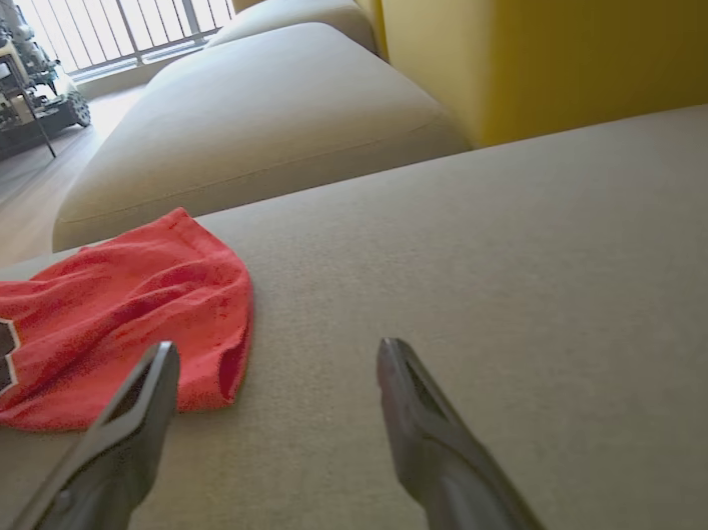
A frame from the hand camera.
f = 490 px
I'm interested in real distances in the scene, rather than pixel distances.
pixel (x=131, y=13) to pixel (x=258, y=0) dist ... 1.54 metres.
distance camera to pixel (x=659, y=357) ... 0.21 metres.
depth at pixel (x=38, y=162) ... 2.34 metres.
